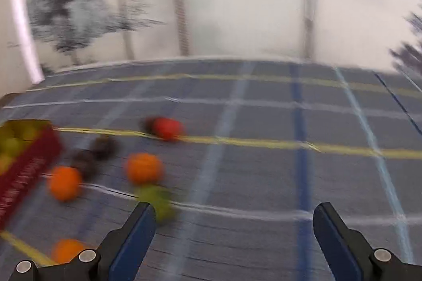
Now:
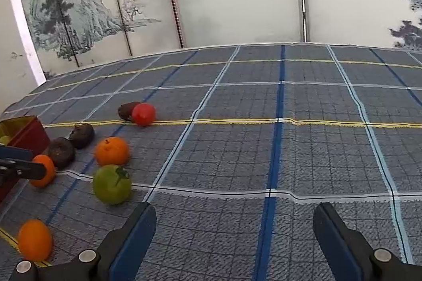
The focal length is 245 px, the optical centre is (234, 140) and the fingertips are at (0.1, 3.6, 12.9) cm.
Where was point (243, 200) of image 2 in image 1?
[281, 220]
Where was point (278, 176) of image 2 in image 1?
[307, 199]
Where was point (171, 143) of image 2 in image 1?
[201, 161]
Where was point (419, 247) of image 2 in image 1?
[418, 259]
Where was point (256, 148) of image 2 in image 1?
[284, 171]
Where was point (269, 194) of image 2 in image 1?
[302, 216]
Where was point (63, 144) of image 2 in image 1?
[85, 155]
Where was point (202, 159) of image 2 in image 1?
[235, 180]
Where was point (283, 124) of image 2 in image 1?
[304, 149]
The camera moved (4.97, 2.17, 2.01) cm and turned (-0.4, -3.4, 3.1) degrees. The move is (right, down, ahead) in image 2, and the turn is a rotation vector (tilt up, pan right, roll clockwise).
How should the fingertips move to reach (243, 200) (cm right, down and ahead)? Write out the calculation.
Match in image 1: (281, 220)
Lens distortion: small
Corrected for the turn = (281, 220) rotated by (0.4, 3.4, -3.1) degrees = (300, 216)
Parallax in x = 300 - 243 = 57 px
Pixels from centre = 300 - 234 = 66 px
Depth = (focal length · move right - pixels from centre · move ahead) / parallax = (245 · 4.97 - 66 · 2.01) / 57 = (1217.65 - 132.66) / 57 = 1084.99 / 57 = 19.0 cm
Right of the camera = (x - centre x) · depth / focal length = (243 - 234) · 19.0 / 245 = 0.7 cm
Down from the camera = (y - centre y) · depth / focal length = (200 - 140) · 19.0 / 245 = 4.7 cm
Offset = (right, down, depth) - fingertips = (0.7, 4.7, 19.0) - (0.1, 3.6, 12.9) = (0.6, 1.1, 6.1) cm
Would closing now pinch that exact spot? no
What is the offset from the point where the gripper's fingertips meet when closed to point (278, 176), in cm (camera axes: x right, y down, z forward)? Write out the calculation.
Match in image 1: (307, 199)
Lens distortion: too large to triangulate
Depth by eye ≈ 20.4 cm
Right of the camera = (x - centre x) · depth / focal length = (278 - 234) · 20.4 / 245 = 3.7 cm
Down from the camera = (y - centre y) · depth / focal length = (176 - 140) · 20.4 / 245 = 3.0 cm
Offset = (right, down, depth) - fingertips = (3.7, 3.0, 20.4) - (0.1, 3.6, 12.9) = (3.6, -0.6, 7.5) cm
Would closing now pinch that exact spot? no
